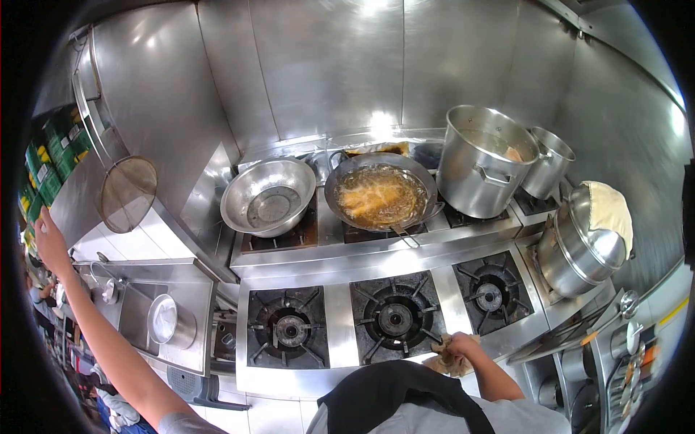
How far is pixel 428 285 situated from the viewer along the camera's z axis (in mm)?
764

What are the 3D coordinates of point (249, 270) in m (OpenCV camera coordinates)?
(-0.481, 0.241, 0.857)

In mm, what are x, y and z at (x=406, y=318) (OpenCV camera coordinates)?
(169, 385, 754)

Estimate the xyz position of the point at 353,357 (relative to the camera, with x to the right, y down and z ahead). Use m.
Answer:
(-0.025, 0.463, 0.612)

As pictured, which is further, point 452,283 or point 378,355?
point 452,283

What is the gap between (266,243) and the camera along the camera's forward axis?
768mm

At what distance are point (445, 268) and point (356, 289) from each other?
351mm

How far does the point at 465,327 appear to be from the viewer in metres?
0.640

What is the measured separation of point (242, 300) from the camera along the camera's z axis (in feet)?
2.412

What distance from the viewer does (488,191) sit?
28.57 inches

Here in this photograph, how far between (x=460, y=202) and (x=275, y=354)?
0.873m

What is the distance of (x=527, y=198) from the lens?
873mm

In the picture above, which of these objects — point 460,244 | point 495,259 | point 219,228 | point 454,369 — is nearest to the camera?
point 454,369

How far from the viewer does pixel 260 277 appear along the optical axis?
855mm

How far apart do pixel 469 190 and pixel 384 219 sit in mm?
332

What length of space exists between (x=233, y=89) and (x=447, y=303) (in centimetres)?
128.4

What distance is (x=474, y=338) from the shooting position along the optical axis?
23.92 inches

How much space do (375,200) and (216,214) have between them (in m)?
0.597

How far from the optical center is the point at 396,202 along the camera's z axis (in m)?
0.787

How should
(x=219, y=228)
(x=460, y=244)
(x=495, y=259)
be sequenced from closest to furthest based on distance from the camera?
(x=219, y=228) → (x=495, y=259) → (x=460, y=244)

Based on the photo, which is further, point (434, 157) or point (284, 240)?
point (434, 157)

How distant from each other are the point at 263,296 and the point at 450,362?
2.341ft

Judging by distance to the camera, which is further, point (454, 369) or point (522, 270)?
point (522, 270)
